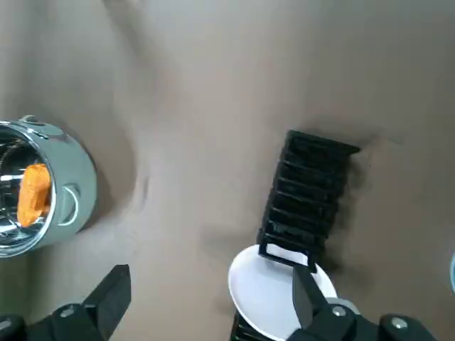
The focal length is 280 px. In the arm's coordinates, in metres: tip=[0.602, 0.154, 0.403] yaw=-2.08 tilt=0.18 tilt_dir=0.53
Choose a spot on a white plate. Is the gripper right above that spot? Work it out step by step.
White plate: at (259, 280)
Going straight down, the gripper lands at: (255, 193)
Error right in the picture: about 0.012 m
Error up in the picture: about -0.147 m
Picture right, in the arm's axes = (cos(yaw), sin(yaw)) = (cos(-2.08), sin(-2.08)) = (-0.487, -0.873)
Picture up, in the arm's axes = (-sin(yaw), cos(yaw)) = (0.873, -0.487)
Move = error right * picture right + error up * picture up = 0.012 * (-0.487, -0.873) + (-0.147) * (0.873, -0.487) = (-0.134, 0.061) m
Goal = tip + move = (0.602, 0.154) + (-0.134, 0.061) = (0.468, 0.215) m
Length of the move = sqrt((-0.134)^2 + 0.061^2) = 0.147 m
Lined up (within 0.02 m)? 0.147 >= 0.02, so no
